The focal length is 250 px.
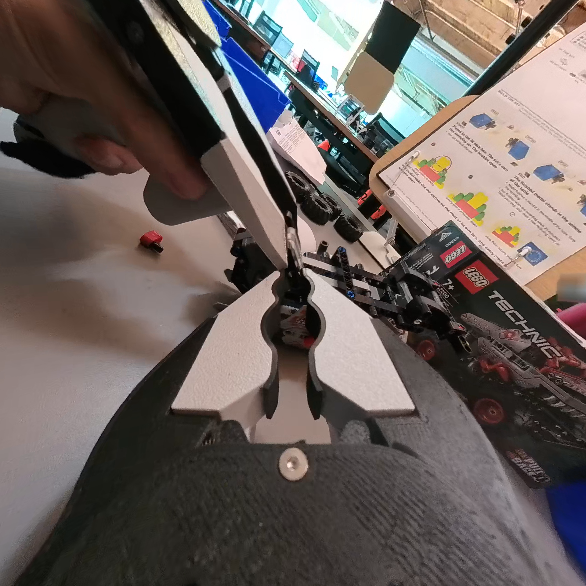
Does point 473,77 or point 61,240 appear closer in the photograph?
point 61,240

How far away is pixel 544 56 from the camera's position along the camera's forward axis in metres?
0.403

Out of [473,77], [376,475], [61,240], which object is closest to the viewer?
[376,475]

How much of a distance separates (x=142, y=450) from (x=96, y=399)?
8.7cm

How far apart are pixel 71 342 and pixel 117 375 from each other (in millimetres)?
28

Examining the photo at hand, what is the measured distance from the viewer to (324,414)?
0.250ft

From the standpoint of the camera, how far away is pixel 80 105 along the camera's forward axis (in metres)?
0.114

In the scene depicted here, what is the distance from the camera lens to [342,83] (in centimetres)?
493.1

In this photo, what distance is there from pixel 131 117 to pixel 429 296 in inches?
8.09

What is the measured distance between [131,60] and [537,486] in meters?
0.513

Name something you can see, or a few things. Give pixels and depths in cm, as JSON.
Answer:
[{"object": "instruction sheet", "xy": [491, 174], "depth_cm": 39.3}]

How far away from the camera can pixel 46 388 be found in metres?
0.109

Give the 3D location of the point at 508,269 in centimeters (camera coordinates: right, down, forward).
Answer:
(32.2, -3.5, 36.8)

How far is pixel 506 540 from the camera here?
4.3 cm

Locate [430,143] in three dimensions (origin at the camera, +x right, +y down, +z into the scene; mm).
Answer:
(240, -261, 428)

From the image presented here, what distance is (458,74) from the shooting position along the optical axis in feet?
15.711

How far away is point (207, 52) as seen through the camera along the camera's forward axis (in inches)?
4.88

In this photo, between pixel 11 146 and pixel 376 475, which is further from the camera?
pixel 11 146
